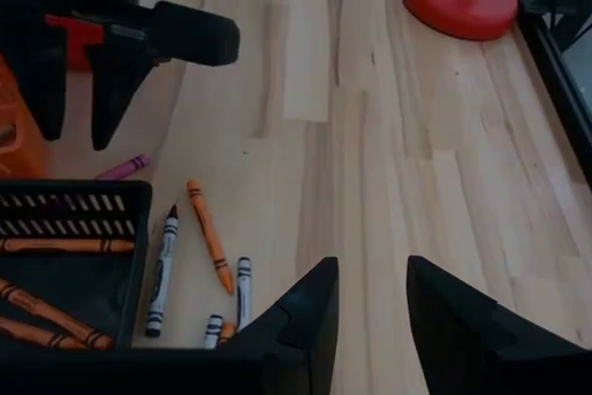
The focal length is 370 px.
Input: If something struck the black basket at pixel (89, 283) on its left as seen in the photo, would the black basket at pixel (89, 283) move toward the edge or the middle of the frame?
Output: the middle
Input: Pulling the orange crayon at pixel (194, 185) to centre it in the picture: is the leading edge its left or right side?
Output: right
